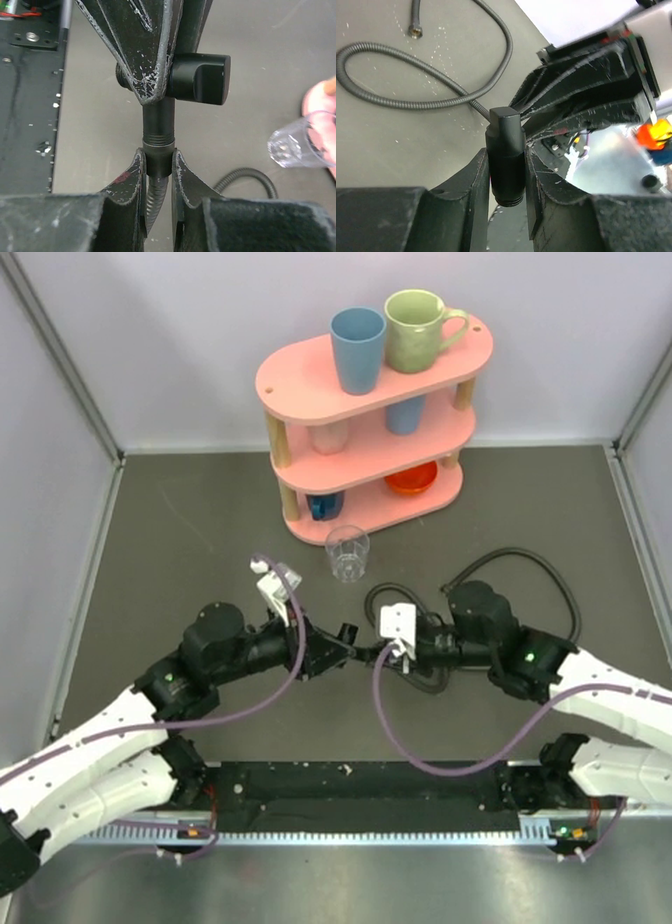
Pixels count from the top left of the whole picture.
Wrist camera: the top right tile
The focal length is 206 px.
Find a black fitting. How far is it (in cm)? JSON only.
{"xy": [505, 131], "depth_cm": 12.1}
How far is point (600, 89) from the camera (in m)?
0.164
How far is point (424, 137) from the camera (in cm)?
32.4
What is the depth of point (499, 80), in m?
0.472
